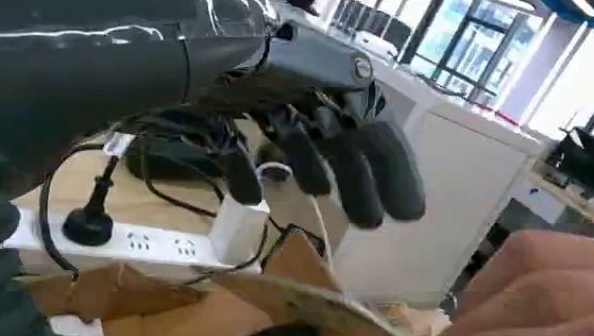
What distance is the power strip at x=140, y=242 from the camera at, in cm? About 39.5 centimeters
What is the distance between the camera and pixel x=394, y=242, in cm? About 45.2 centimeters
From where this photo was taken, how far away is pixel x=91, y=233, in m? About 0.368 meters
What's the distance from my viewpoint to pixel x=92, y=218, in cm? About 37.3 centimeters
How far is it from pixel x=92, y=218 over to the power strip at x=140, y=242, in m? About 0.044 meters
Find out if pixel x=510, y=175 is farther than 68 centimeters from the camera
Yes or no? No
